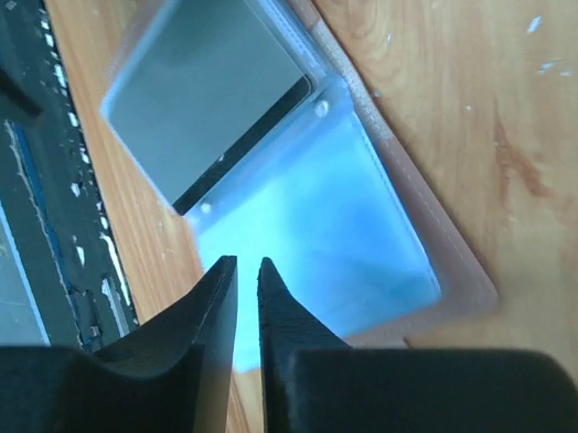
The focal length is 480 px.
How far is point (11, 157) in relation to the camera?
0.292m

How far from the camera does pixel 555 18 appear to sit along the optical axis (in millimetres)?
116

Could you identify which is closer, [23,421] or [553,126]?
[23,421]

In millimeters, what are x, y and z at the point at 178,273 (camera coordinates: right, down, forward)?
(-55, 29, 235)

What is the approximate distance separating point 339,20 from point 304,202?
2.45 inches

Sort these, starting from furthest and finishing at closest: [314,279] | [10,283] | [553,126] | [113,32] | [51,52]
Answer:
[10,283] → [51,52] → [113,32] → [314,279] → [553,126]

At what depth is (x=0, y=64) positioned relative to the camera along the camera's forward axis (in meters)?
0.268

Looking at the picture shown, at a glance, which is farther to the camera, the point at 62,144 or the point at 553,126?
the point at 62,144

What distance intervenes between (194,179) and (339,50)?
0.075 m

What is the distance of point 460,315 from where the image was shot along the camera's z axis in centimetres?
15.6

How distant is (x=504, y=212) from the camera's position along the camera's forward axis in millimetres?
138

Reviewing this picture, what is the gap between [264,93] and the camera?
0.509 feet

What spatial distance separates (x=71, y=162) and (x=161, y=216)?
7.5 cm

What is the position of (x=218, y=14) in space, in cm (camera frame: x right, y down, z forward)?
(-2.3, -6.6, 15.3)

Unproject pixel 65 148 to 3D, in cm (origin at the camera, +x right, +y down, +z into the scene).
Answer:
(-12.5, -3.8, 25.9)

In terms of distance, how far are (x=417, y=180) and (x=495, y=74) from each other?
0.037 meters

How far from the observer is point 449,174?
0.470 ft

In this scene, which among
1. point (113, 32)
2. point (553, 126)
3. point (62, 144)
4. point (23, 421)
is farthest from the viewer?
point (62, 144)

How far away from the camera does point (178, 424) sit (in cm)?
6.2

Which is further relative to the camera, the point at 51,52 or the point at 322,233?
the point at 51,52

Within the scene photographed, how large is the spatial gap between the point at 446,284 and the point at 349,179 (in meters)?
0.046

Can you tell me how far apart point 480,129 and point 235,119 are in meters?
0.079

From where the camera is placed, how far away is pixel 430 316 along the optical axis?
16.2 centimetres
